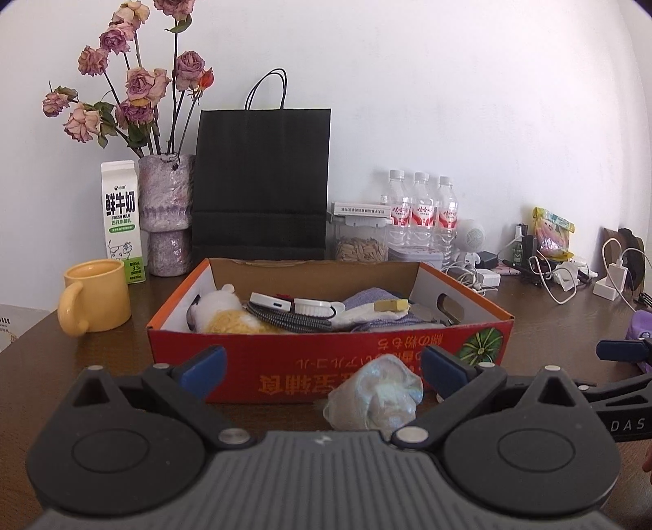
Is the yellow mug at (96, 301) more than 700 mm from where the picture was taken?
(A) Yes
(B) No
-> (B) No
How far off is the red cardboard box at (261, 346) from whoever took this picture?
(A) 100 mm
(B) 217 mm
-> (B) 217 mm
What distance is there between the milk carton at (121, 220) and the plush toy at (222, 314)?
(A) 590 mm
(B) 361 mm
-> (B) 361 mm
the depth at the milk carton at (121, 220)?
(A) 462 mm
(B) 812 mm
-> (A) 462 mm
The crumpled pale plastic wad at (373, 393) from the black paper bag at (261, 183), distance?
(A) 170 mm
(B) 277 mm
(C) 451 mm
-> (C) 451 mm
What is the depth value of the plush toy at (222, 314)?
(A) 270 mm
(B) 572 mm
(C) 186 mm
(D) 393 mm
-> (A) 270 mm
